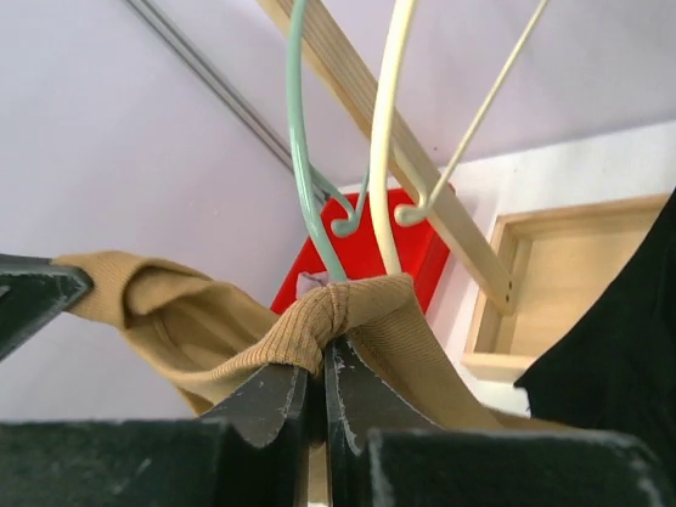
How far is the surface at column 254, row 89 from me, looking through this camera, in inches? 38.7
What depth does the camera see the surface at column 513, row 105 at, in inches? 30.6
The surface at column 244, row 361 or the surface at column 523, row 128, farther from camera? surface at column 523, row 128
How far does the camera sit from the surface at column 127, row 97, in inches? 33.7
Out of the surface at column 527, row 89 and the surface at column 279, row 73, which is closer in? surface at column 527, row 89
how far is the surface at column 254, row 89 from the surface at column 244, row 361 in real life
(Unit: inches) 37.5
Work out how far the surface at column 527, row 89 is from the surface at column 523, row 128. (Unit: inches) 3.0
